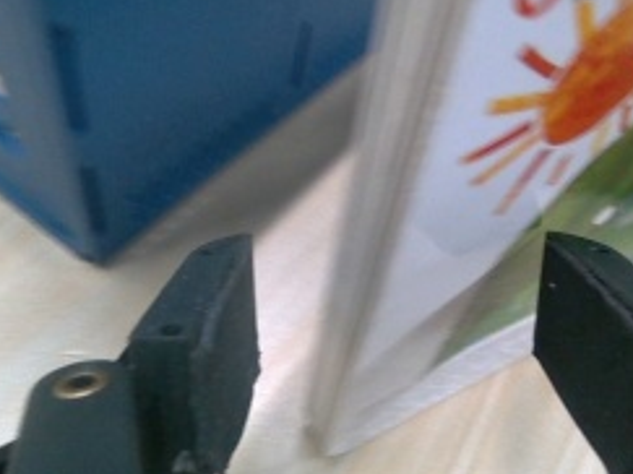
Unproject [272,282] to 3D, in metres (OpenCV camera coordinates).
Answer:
(-0.013, 0.013, 0.164)

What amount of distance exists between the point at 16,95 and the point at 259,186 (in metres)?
0.080

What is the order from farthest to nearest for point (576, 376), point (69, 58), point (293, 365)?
point (293, 365)
point (69, 58)
point (576, 376)

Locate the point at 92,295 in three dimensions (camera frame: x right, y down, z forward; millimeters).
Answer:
(-59, 16, 152)

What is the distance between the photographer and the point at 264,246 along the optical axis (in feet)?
0.561

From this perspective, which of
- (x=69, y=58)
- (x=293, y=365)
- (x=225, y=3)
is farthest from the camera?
(x=293, y=365)

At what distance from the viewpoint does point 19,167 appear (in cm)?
14.3

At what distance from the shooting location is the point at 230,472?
134 millimetres

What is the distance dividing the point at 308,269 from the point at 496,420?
2.67 inches

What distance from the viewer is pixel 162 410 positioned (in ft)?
0.240

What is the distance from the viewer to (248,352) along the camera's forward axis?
95 mm

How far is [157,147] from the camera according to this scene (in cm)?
14.3

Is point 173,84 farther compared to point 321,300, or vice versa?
point 321,300

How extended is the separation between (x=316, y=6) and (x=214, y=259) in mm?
103

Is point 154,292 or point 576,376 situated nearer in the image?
point 576,376

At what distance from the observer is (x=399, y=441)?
0.475 feet

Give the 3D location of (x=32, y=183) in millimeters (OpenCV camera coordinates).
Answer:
(-71, -13, 145)

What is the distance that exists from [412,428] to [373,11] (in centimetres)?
14.7

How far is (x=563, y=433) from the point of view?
0.154m

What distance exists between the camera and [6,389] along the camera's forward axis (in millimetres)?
136

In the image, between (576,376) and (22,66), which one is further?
(22,66)

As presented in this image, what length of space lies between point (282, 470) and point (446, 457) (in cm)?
4.3

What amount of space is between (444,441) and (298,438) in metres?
0.039
